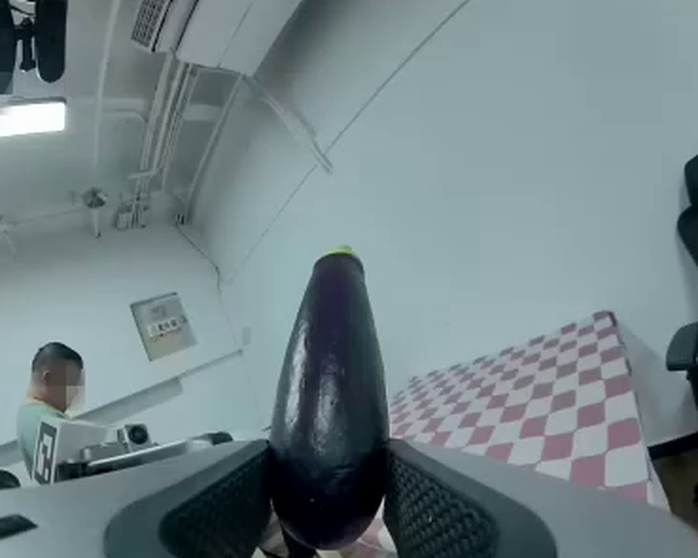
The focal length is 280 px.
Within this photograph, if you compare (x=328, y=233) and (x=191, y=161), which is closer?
(x=328, y=233)

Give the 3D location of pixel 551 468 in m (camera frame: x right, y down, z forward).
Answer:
(0.390, 0.347, 0.414)

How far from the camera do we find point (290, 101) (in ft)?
5.66

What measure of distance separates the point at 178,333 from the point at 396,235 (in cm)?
213.0

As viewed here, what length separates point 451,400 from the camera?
0.99 meters

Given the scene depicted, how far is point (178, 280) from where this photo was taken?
2531 mm

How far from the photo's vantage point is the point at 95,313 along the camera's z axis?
1.91m

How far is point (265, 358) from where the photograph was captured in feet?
8.29

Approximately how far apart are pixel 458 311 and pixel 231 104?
7.115 ft

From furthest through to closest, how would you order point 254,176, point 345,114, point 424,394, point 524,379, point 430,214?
point 254,176, point 345,114, point 430,214, point 424,394, point 524,379

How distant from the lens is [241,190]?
2.21 meters

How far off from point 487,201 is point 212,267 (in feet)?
8.64

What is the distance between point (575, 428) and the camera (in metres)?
0.47

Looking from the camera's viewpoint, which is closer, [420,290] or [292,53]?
[420,290]

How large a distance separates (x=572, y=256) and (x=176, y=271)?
9.920 feet

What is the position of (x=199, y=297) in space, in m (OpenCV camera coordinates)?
(-1.476, 0.173, 2.601)

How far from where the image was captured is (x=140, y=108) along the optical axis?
1.63 meters
